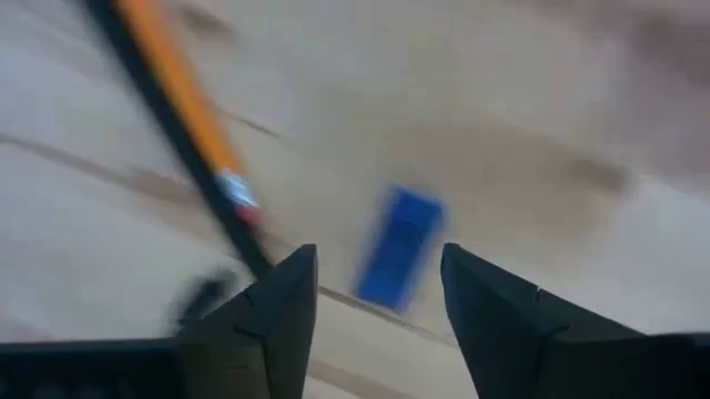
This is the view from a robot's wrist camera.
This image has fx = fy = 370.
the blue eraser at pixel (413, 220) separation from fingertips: 3 centimetres
